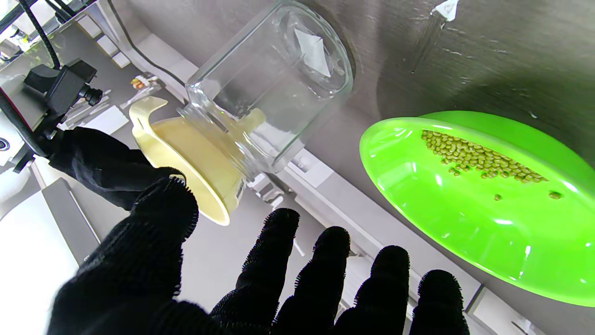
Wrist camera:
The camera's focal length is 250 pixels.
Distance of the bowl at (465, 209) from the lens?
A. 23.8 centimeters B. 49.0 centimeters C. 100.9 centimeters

A. 23.8 centimeters

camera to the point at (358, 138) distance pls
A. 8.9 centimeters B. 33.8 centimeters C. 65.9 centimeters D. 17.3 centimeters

B. 33.8 centimeters

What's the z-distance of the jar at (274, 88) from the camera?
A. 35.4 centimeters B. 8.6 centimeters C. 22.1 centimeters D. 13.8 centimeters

C. 22.1 centimeters

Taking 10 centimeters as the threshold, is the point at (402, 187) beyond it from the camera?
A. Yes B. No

A. Yes

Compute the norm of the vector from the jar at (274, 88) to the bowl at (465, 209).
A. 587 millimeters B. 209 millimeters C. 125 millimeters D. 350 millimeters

B. 209 millimeters

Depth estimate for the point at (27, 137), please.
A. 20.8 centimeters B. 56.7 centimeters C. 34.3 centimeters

A. 20.8 centimeters

